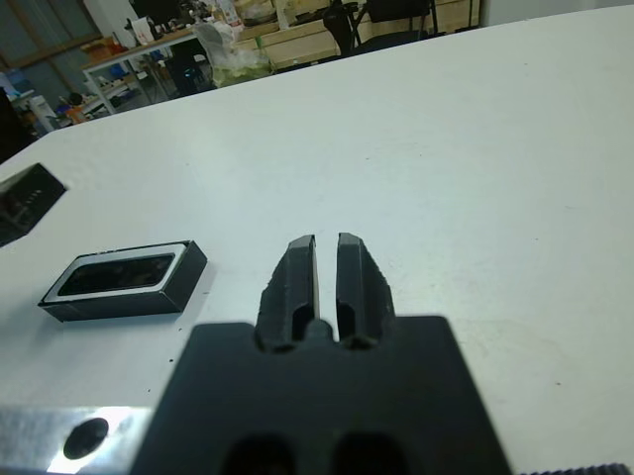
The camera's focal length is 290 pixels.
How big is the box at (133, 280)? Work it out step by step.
Actual size ≈ 11.3 cm
Opposite edges: (48, 290), (200, 274)
Size in the image = √((200 − 48)² + (290 − 274)²) = 153 px
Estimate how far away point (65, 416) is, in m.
0.159
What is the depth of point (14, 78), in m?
2.638
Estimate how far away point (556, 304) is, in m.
0.144
